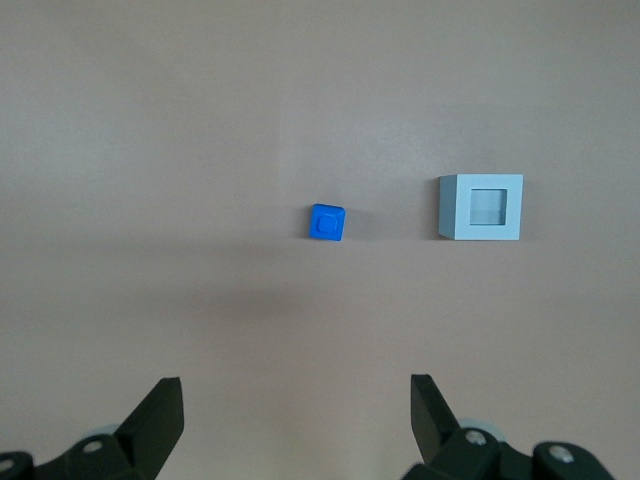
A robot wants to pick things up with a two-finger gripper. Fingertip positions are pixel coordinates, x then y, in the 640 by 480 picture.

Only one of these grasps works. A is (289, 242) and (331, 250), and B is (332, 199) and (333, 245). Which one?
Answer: B

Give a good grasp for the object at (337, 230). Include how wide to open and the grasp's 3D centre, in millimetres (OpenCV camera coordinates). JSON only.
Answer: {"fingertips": [[304, 219], [350, 224]], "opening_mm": 68, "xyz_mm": [4, -27, 568]}

